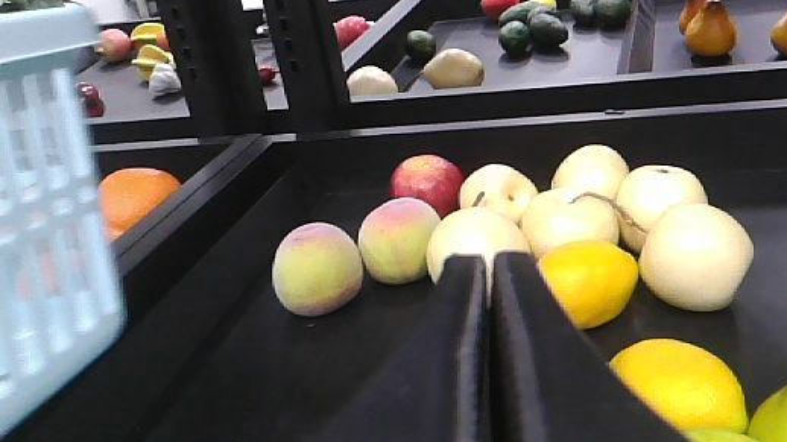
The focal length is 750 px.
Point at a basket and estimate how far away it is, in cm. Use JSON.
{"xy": [63, 312], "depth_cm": 38.2}
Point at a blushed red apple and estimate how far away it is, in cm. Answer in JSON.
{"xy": [430, 178], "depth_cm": 74.2}
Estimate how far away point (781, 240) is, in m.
0.663
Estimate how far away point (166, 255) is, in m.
0.671
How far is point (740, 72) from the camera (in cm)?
87.3
